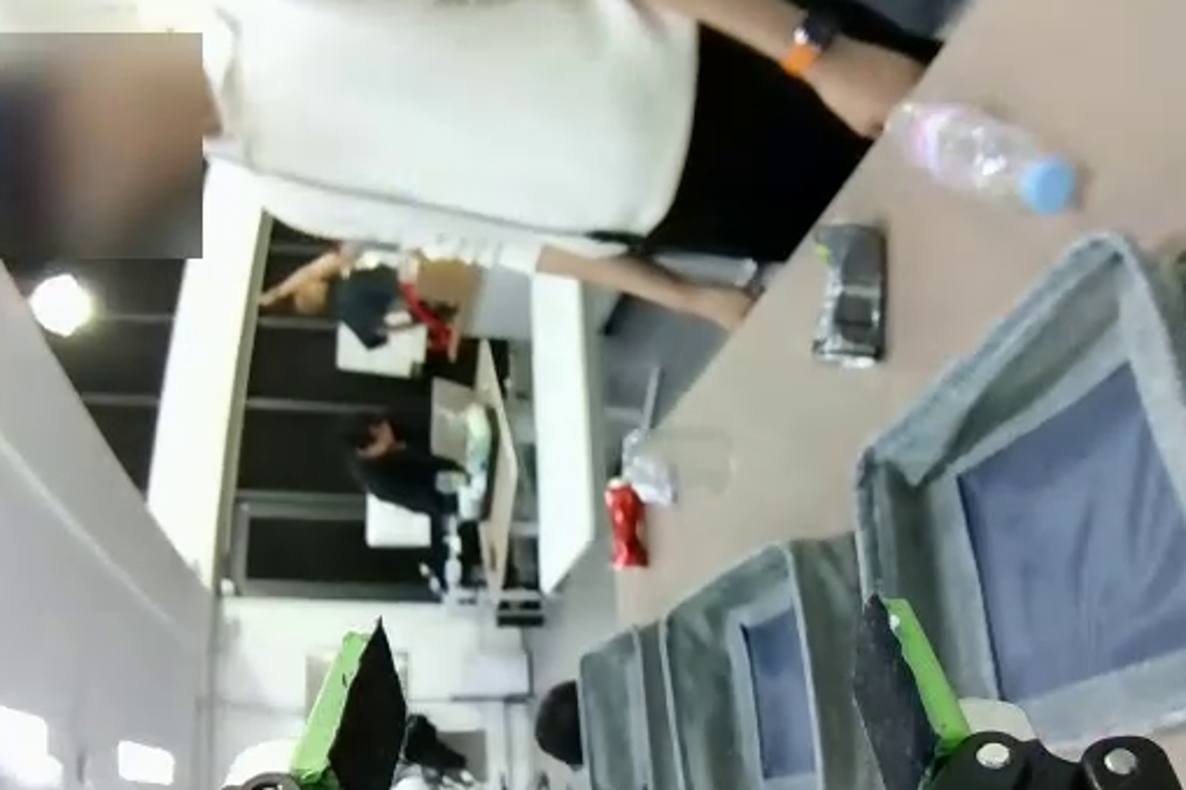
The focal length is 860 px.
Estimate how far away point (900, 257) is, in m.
0.633
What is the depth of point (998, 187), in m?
0.486
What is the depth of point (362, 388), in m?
5.686
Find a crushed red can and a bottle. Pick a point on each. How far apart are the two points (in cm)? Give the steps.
Crushed red can: pixel (627, 509), depth: about 119.7 cm
Bottle: pixel (984, 157), depth: about 48.1 cm
Offset in the image plane: about 35.7 cm
Depth offset = 119.7 - 48.1 = 71.6 cm
Total distance = sqrt(offset in the image plane^2 + depth offset^2) = sqrt(35.7^2 + 71.6^2) = 80.0 cm
